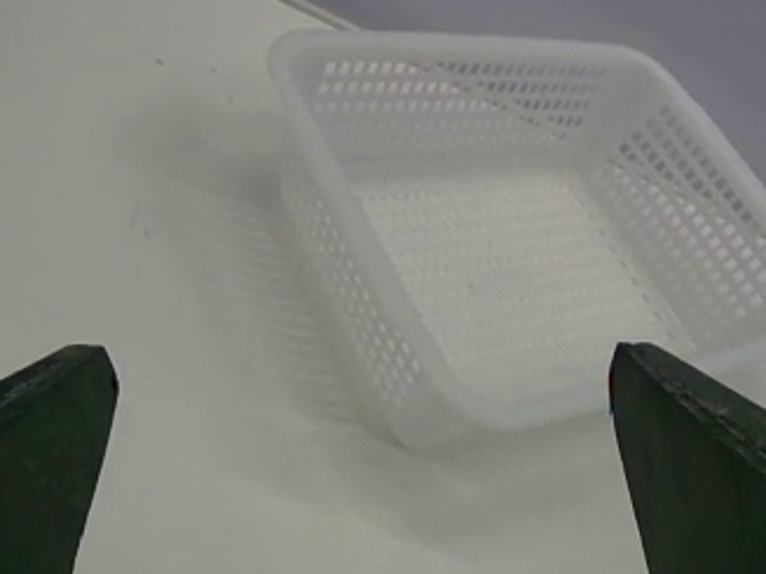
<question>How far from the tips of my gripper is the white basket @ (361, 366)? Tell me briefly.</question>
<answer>352 mm.</answer>
